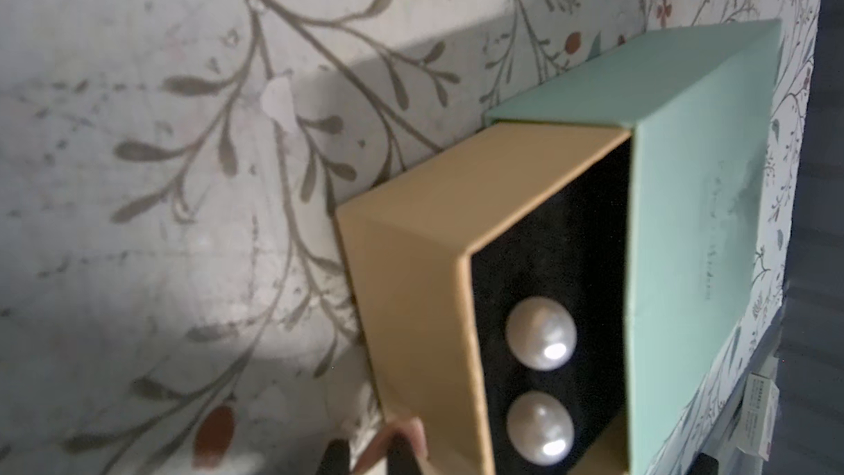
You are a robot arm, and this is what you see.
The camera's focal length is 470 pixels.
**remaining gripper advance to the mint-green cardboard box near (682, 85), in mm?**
~36 mm

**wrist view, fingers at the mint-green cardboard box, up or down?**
up

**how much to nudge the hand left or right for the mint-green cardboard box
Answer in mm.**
67 mm right

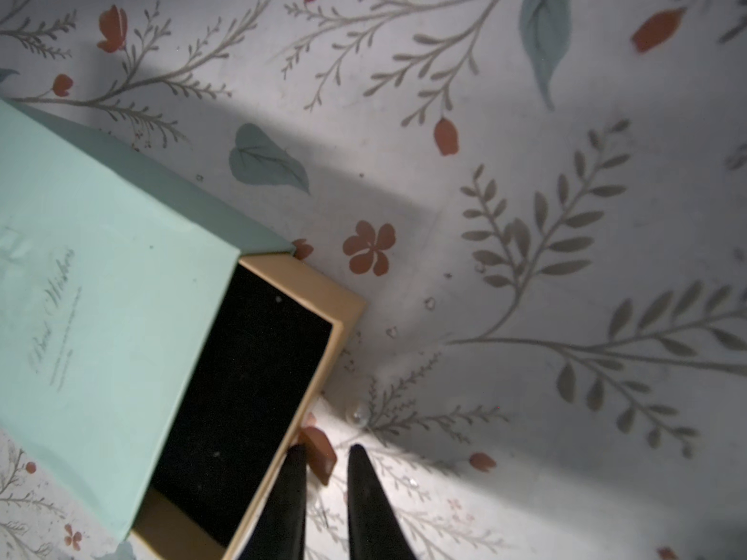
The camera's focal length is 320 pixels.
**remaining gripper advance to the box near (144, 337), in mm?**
~10 mm

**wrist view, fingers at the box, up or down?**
up

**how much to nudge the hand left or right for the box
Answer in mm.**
52 mm left

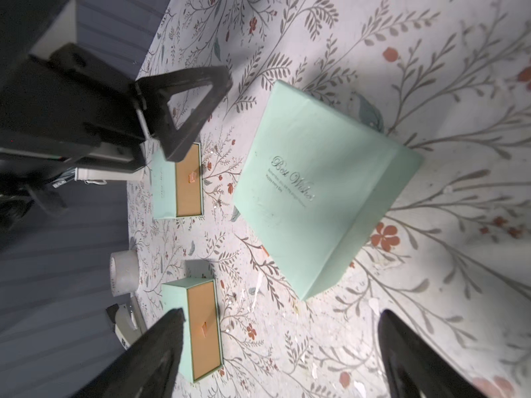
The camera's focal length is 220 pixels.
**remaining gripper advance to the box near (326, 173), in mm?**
~46 mm

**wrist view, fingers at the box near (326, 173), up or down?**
up

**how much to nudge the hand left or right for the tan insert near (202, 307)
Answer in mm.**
93 mm left

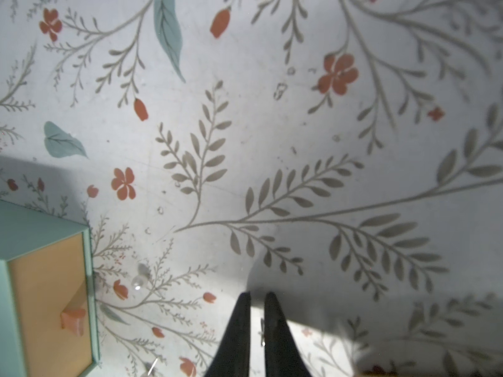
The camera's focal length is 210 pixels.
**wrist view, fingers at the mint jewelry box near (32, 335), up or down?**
down

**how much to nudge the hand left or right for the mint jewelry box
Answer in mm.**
110 mm left

